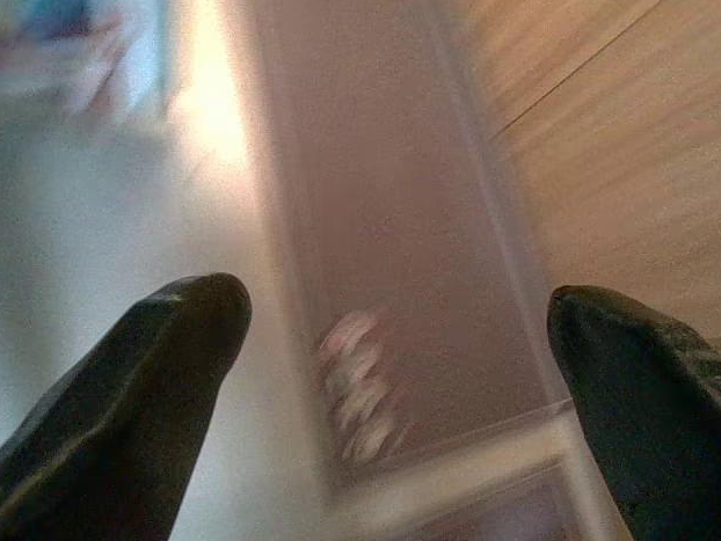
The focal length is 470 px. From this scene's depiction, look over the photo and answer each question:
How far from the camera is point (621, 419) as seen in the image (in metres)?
0.08

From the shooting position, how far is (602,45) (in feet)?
2.53

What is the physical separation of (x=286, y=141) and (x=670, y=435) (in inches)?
32.29

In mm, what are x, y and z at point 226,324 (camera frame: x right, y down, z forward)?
(-26, 11, 90)

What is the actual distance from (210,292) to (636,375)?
0.07 meters

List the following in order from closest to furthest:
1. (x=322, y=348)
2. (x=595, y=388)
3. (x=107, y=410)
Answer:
1. (x=107, y=410)
2. (x=595, y=388)
3. (x=322, y=348)

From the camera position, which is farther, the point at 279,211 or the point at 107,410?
the point at 279,211

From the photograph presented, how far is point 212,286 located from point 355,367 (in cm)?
66.1

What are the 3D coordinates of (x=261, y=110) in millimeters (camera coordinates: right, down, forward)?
(-176, -285, 827)

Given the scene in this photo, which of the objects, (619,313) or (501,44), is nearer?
(619,313)

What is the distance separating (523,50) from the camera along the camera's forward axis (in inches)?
35.99

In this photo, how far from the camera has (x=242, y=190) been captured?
774 mm

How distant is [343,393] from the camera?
0.71 metres

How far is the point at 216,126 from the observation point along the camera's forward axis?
0.79 meters

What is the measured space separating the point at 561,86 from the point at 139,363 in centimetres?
95.8

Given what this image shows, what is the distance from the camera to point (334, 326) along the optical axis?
74.0cm

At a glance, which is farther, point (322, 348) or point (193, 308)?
point (322, 348)

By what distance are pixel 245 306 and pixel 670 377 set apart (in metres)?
0.08

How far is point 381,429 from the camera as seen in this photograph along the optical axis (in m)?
0.72

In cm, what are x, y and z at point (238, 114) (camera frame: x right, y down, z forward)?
(-21.3, -27.4, 81.2)

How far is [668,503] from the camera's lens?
6.7cm

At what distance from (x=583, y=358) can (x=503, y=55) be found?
3.343 feet

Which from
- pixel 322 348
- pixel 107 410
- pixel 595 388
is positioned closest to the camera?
pixel 107 410
